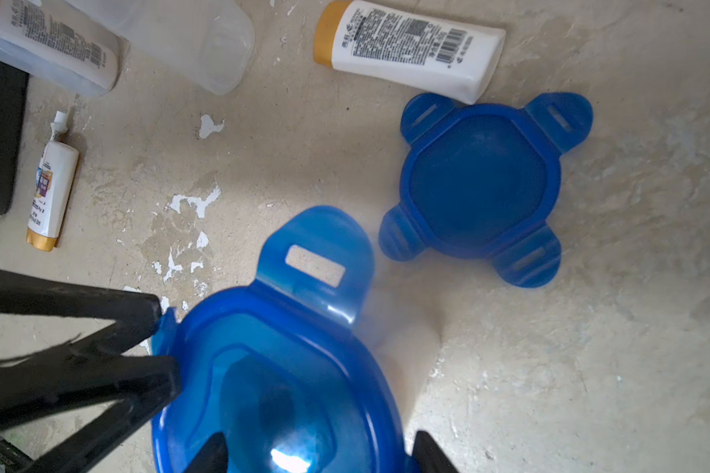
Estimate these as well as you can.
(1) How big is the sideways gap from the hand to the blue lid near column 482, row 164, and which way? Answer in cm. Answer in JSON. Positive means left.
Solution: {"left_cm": -9.6}
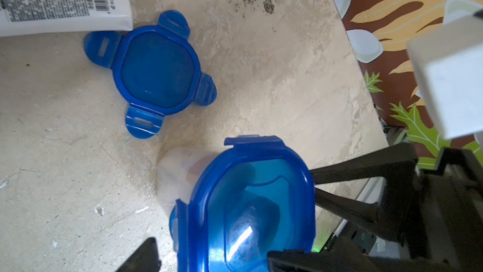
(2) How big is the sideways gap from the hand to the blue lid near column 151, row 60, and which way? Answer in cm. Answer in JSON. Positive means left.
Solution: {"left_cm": 9.6}
